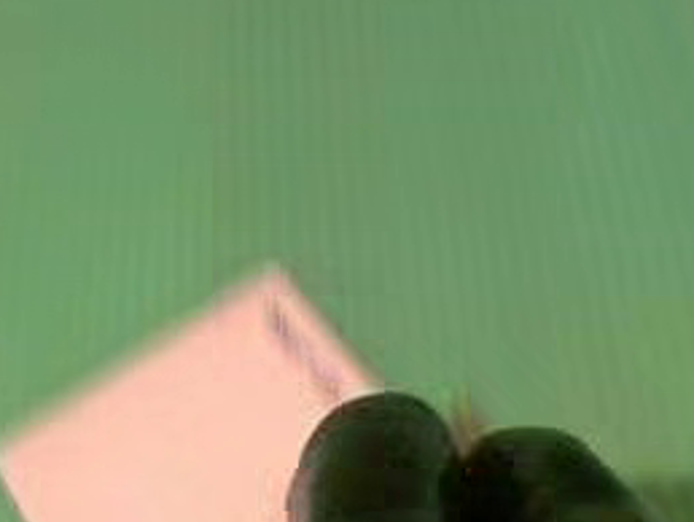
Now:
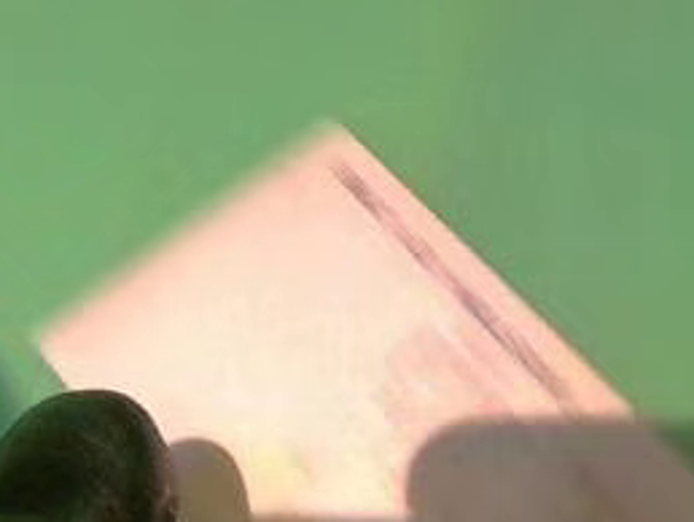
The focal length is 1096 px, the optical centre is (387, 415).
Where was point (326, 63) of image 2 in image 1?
[38, 342]
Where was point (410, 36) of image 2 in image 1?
[111, 298]
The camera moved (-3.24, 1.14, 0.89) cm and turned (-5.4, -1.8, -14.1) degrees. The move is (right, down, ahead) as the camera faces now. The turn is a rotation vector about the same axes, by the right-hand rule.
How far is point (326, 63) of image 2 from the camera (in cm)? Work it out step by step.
Match in image 1: (38, 342)
Lens distortion: small
With the camera's turn undone = (38, 342) rotated by (5.4, 1.8, 14.1) degrees = (112, 160)
Disparity in x = 112 - 326 = -214 px
Pixels from centre = 112 - 387 = -275 px
Depth = (focal length · move right - pixels from centre · move ahead) / disparity = (1096 · (-3.24) - (-275) · 0.89) / (-214) = (-3551.04 - (-244.75)) / (-214) = -3306.29 / (-214) = 15.4 cm
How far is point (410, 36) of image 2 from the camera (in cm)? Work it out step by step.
Match in image 1: (111, 298)
Lens distortion: small
With the camera's turn undone = (111, 298) rotated by (5.4, 1.8, 14.1) degrees = (192, 134)
Disparity in x = 192 - 410 = -218 px
Pixels from centre = 192 - 387 = -195 px
Depth = (focal length · move right - pixels from centre · move ahead) / disparity = (1096 · (-3.24) - (-195) · 0.89) / (-218) = (-3551.04 - (-173.55)) / (-218) = -3377.49 / (-218) = 15.5 cm
